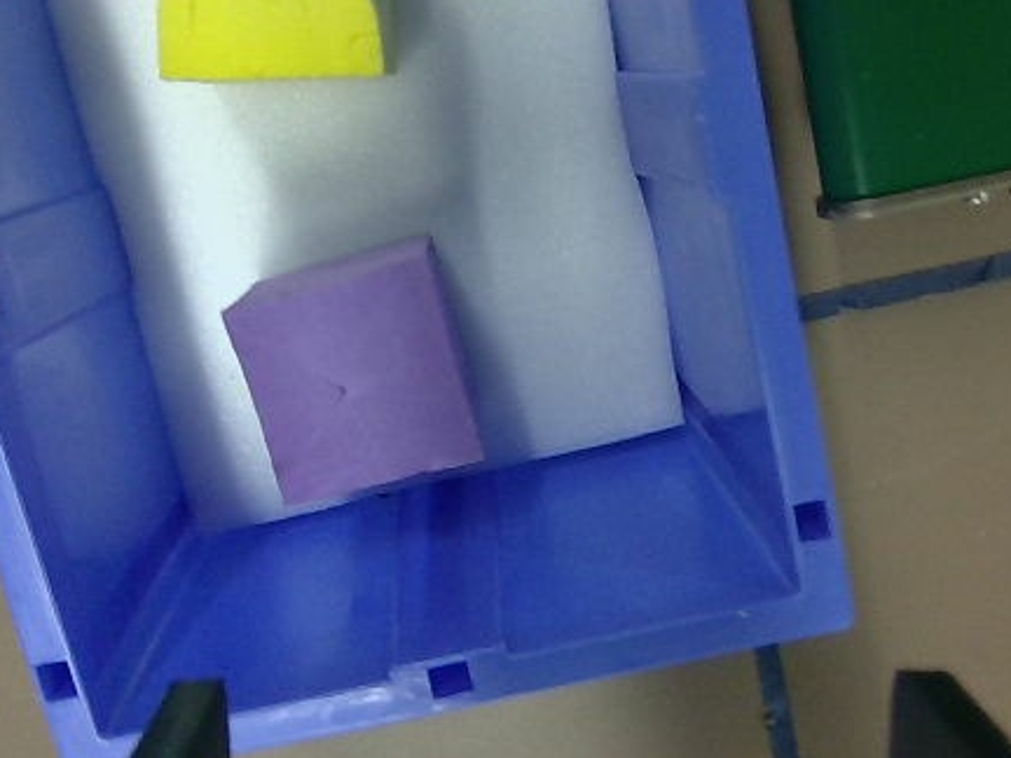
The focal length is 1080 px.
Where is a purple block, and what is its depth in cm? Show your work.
Location: (345, 345)
Opposite edges: (256, 402), (457, 347)
Span in the image = √((457 − 256)² + (402 − 347)²) = 208 px
Actual span ≈ 5.8 cm
Distance from the camera = focal length × actual span ÷ span in the image = 1080 × 5.8 ÷ 208 = 30.1 cm
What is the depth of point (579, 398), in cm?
36.2
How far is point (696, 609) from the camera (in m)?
0.270
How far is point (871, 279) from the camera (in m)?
0.390
